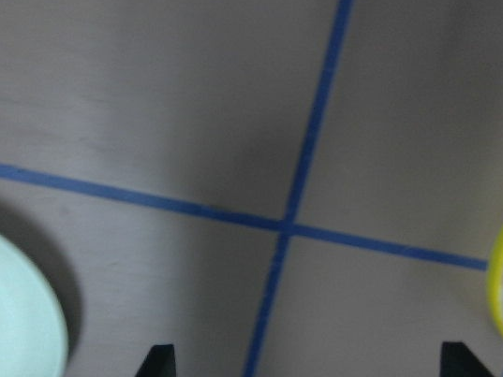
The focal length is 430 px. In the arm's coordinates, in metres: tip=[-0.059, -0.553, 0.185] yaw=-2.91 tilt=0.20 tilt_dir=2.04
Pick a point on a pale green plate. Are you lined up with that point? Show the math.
Pale green plate: pixel (18, 328)
Spot straight below the gripper: (275, 202)
Gap right in the image ≈ -0.212 m
Gap up in the image ≈ -0.100 m
Image right, in the arm's axes = (cos(yaw), sin(yaw)) = (cos(-2.91), sin(-2.91)) = (-0.973, -0.230)
Image up, in the arm's axes = (-sin(yaw), cos(yaw)) = (0.230, -0.973)
Move = gap right * image right + gap up * image up = -0.212 * (-0.973, -0.230) + (-0.100) * (0.230, -0.973) = (0.183, 0.146) m
Target = tip + move = (-0.059, -0.553) + (0.183, 0.146) = (0.124, -0.407) m
Distance to move = sqrt(0.183^2 + 0.146^2) = 0.234 m
Lined up (within 0.02 m)? 0.234 >= 0.02, so no
